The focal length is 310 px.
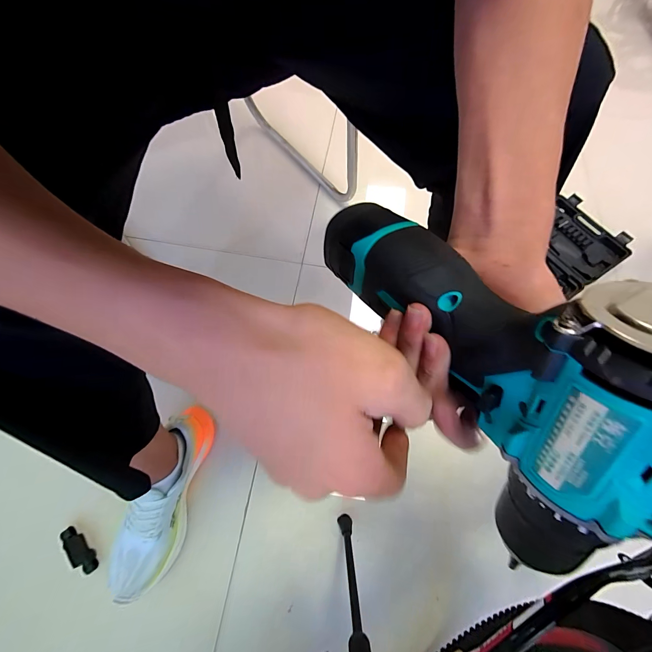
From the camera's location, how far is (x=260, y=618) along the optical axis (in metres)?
0.49

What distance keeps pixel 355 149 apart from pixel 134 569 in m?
0.87

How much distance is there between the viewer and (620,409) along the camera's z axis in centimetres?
9.1

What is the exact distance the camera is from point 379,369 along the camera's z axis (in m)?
0.11

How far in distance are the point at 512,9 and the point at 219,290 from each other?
23.9cm

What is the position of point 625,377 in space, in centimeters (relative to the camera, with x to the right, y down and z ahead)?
(8.4, 1.4, 8.7)

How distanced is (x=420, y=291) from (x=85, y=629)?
30.39 inches

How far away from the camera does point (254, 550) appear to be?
535mm

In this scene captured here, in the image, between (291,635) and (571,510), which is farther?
(291,635)

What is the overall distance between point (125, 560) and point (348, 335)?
1.885 feet

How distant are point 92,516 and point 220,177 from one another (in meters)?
0.79

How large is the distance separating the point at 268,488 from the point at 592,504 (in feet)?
1.83

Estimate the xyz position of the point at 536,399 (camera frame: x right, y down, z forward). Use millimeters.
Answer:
(82, 29, 121)

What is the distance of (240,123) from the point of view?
88.6 cm

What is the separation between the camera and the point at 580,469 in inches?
4.23

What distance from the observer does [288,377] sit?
4.57 inches

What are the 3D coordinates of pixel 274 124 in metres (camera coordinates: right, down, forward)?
(-0.159, -0.621, 0.965)

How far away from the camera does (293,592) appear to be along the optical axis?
0.51m

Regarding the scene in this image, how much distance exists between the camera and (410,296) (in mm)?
165

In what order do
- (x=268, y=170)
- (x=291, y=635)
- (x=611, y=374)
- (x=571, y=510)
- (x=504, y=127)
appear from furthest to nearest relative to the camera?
(x=268, y=170)
(x=291, y=635)
(x=504, y=127)
(x=571, y=510)
(x=611, y=374)

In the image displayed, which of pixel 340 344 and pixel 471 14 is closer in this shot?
pixel 340 344

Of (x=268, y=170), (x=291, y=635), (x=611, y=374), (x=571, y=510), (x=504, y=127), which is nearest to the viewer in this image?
(x=611, y=374)

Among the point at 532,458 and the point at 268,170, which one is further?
the point at 268,170
